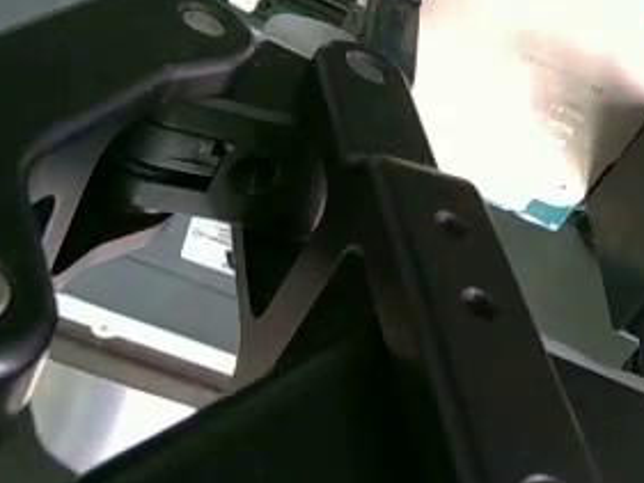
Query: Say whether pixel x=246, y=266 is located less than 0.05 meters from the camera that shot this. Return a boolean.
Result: false
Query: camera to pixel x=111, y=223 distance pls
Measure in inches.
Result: Roughly 4.3 inches from the viewpoint.
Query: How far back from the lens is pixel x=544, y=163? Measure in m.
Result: Looks like 0.158 meters.
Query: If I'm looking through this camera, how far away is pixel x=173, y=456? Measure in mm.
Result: Looks like 67 millimeters.
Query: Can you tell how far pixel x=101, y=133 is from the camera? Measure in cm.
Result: The camera is 9.2 centimeters from pixel x=101, y=133.
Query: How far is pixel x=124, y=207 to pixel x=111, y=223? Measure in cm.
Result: My estimate is 0.2 centimeters.
